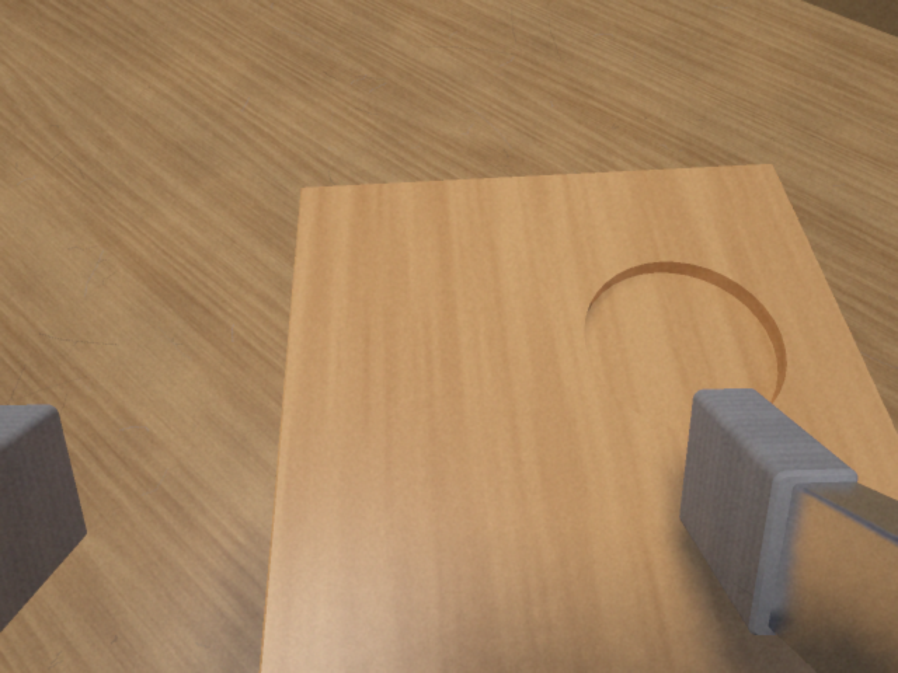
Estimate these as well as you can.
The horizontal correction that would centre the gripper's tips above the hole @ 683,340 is 7.0 cm.
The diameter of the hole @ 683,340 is 4.2 cm.
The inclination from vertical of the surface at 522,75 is 90°.
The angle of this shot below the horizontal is 59°.
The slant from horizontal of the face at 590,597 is 0°.
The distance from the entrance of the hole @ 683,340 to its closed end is 0.4 cm.
